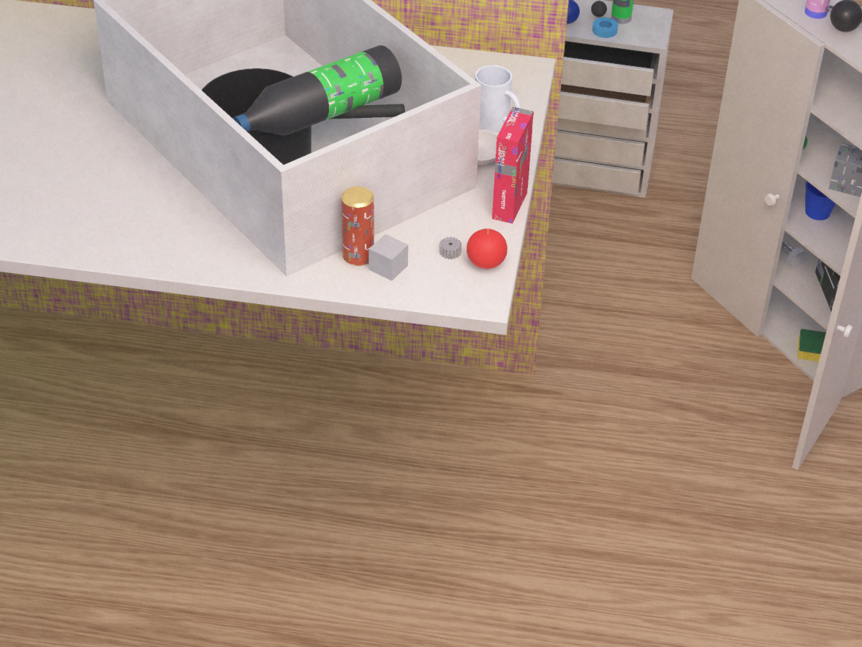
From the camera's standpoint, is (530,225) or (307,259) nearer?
(307,259)

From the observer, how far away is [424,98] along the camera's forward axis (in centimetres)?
295.2

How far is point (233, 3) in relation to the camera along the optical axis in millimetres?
3158

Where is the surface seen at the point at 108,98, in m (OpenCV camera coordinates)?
(-0.598, -0.416, 3.113)

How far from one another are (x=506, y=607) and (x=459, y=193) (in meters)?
0.976

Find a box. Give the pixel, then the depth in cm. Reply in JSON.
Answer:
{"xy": [512, 164], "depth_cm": 280.4}

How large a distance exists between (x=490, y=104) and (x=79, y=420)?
1.352 m

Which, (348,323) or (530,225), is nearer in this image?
(530,225)

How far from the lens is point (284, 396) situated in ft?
12.770

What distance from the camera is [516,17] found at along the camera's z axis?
129.80 inches

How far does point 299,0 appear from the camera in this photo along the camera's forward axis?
10.426 ft

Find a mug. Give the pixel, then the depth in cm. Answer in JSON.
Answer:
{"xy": [495, 96], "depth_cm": 302.1}

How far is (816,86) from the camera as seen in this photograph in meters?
3.668

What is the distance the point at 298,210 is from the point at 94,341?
1452mm

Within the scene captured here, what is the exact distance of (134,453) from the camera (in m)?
3.755

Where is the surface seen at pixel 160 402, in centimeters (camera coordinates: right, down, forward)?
(-62.3, 18.1, 387.1)

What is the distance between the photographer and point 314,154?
2663mm

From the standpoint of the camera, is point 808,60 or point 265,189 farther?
point 808,60

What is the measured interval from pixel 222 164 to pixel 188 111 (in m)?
0.112
